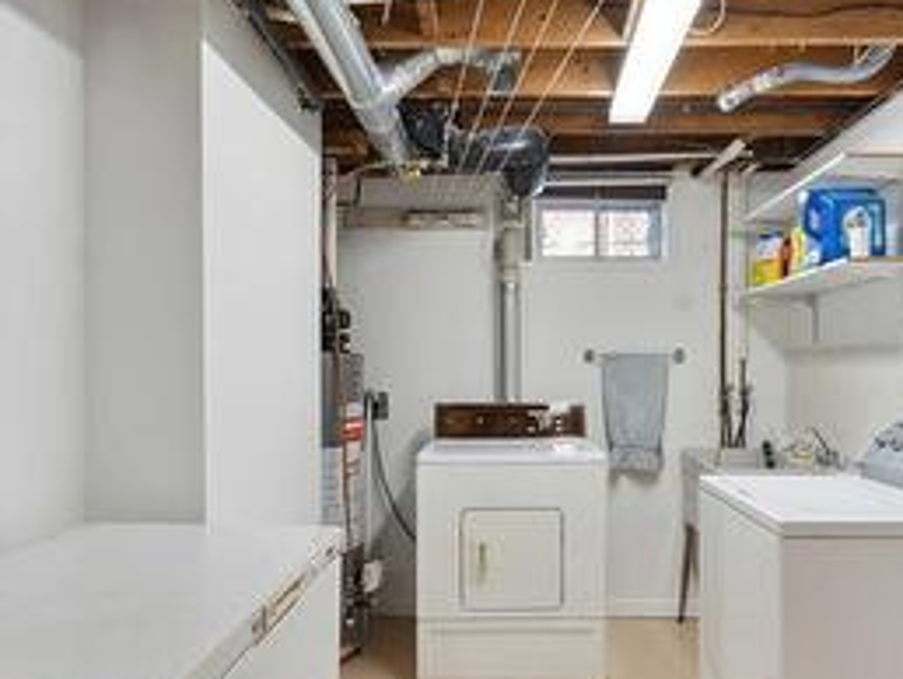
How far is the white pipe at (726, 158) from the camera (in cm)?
401.4
